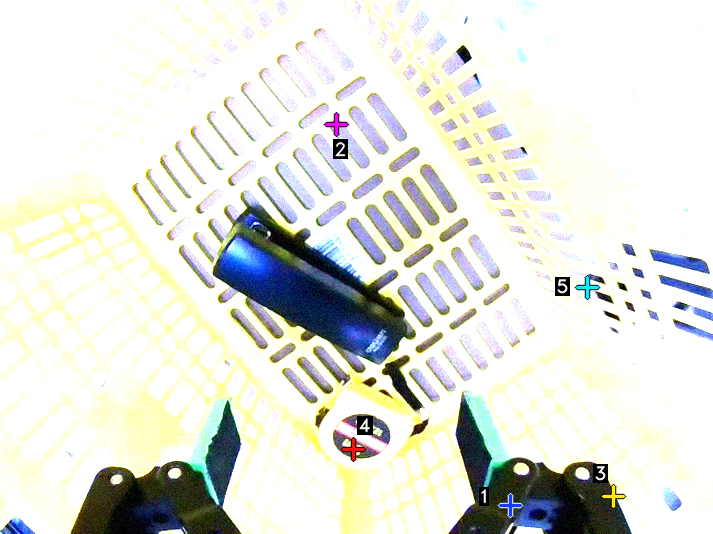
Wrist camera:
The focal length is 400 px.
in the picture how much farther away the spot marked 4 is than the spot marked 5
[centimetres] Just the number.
7.7
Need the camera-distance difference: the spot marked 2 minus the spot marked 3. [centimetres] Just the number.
15.9
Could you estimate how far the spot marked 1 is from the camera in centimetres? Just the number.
7.5
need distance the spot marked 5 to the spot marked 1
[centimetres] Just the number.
14.5
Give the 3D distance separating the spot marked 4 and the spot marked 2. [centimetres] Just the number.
21.3
